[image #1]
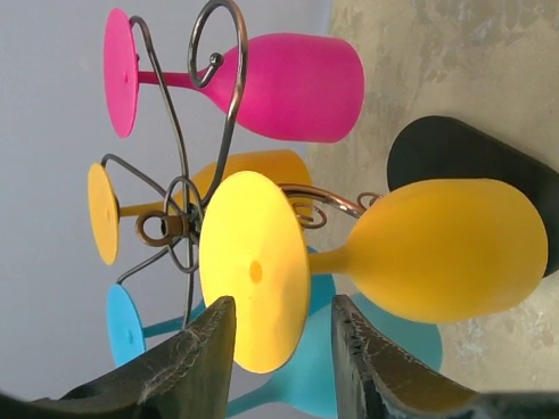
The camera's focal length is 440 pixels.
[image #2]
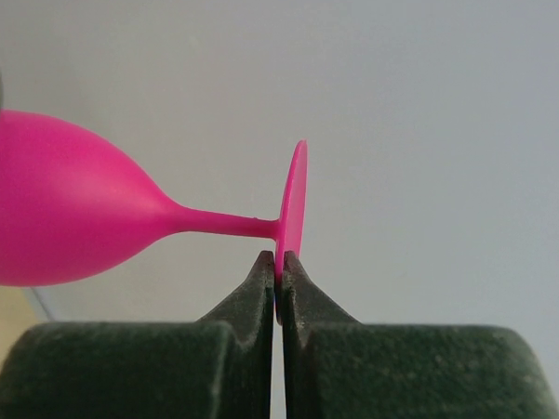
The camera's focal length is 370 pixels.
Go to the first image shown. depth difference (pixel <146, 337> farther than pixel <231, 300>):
0.152 meters
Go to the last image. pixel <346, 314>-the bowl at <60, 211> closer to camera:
pixel <346, 314>
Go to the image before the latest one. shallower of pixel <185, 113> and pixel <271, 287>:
pixel <271, 287>
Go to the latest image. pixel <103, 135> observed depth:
0.377 meters
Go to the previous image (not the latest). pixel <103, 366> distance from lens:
0.659 meters
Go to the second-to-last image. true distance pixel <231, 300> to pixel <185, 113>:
0.485 meters
